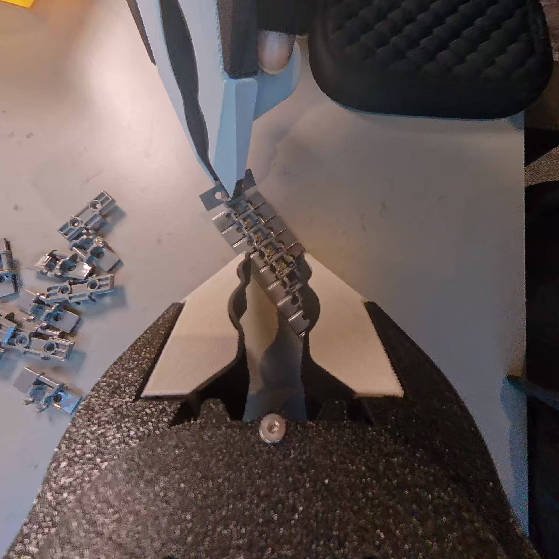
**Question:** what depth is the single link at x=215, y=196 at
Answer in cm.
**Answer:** Maybe 15.6 centimetres.

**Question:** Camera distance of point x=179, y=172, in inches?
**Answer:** Approximately 6.5 inches.

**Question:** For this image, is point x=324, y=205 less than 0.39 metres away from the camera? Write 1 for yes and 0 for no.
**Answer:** 1

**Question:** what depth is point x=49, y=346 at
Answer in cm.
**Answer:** 13.7 centimetres.

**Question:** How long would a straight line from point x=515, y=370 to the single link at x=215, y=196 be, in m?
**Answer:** About 0.227 metres.

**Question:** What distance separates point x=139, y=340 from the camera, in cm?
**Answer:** It's roughly 7.9 centimetres from the lens.

